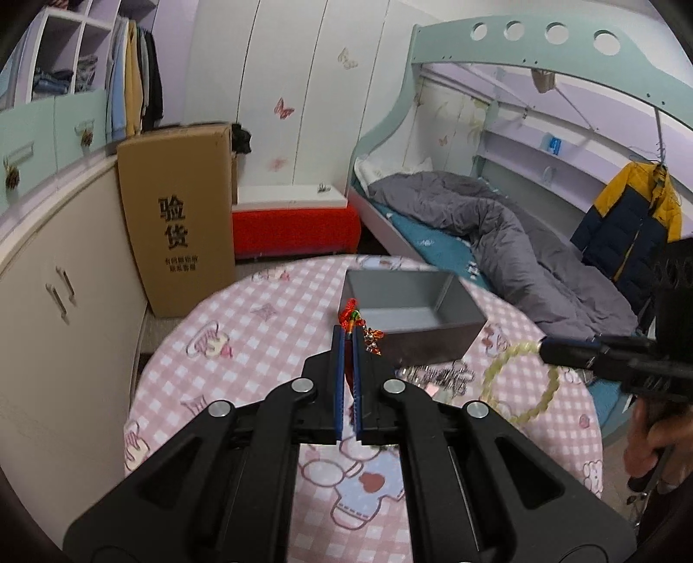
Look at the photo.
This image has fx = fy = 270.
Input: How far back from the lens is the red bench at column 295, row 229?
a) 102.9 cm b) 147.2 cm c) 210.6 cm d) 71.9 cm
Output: b)
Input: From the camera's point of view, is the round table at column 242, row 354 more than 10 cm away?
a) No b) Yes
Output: b)
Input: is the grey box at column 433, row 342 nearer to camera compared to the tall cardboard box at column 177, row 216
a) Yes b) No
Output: a)
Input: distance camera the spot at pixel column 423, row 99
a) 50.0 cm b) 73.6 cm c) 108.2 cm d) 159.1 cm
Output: d)
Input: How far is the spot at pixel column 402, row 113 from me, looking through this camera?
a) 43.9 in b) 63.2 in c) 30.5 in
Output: b)
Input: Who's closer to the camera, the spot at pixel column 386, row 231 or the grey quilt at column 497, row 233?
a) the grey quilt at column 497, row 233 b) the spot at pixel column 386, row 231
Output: a)
